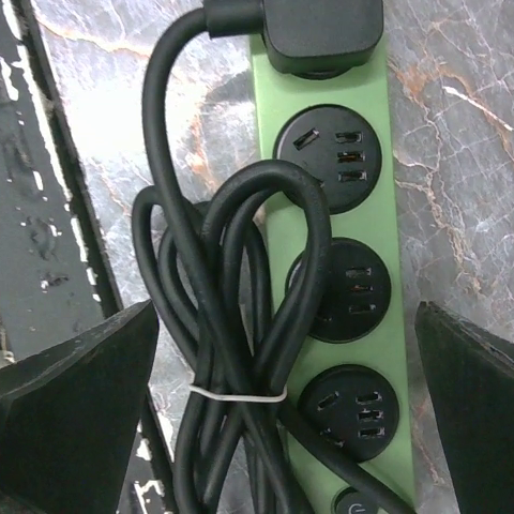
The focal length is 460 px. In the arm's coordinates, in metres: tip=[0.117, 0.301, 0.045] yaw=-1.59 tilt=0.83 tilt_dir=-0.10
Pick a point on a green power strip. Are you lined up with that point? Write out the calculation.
Green power strip: at (287, 93)
Spot straight below the gripper: (285, 310)
Gap right in the picture ≈ 0.002 m
Gap up in the picture ≈ 0.072 m
Picture right, in the arm's axes = (cos(yaw), sin(yaw)) = (cos(-1.59), sin(-1.59)) = (-0.019, -1.000)
Picture up, in the arm's axes = (-sin(yaw), cos(yaw)) = (1.000, -0.019)
Move = gap right × picture right + gap up × picture up = 0.002 × (-0.019, -1.000) + 0.072 × (1.000, -0.019) = (0.072, -0.003) m
Target = tip + move = (0.117, 0.301) + (0.072, -0.003) = (0.189, 0.298) m
Length of the move = √(0.072² + (-0.003)²) = 0.072 m
Lined up (within 0.02 m)? 0.072 ≥ 0.02, so no
